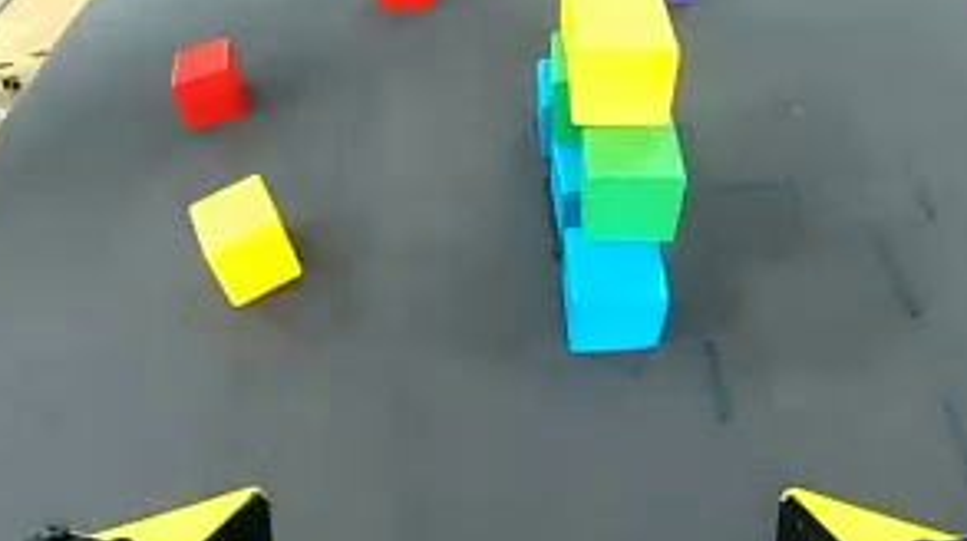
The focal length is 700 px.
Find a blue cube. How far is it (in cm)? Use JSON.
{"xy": [612, 278], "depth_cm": 21.4}
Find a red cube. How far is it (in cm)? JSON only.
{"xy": [209, 84], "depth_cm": 29.6}
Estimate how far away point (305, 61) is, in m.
0.344
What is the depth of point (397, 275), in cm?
25.3
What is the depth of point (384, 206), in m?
0.276
